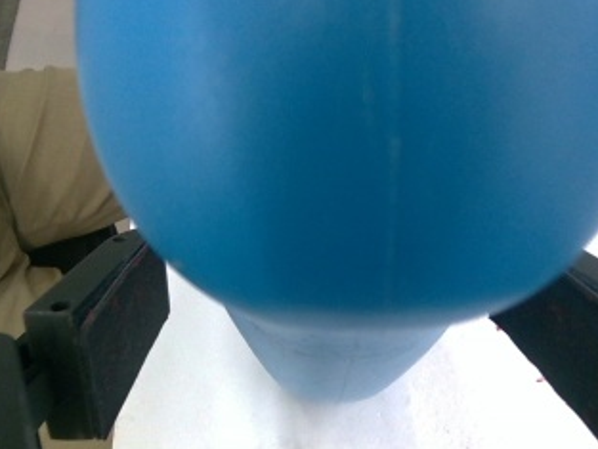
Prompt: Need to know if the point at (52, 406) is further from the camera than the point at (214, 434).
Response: No.

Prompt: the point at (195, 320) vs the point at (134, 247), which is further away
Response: point at (195, 320)

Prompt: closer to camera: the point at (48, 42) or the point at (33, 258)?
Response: point at (33, 258)

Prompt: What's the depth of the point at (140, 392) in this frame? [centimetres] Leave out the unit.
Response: 17.5

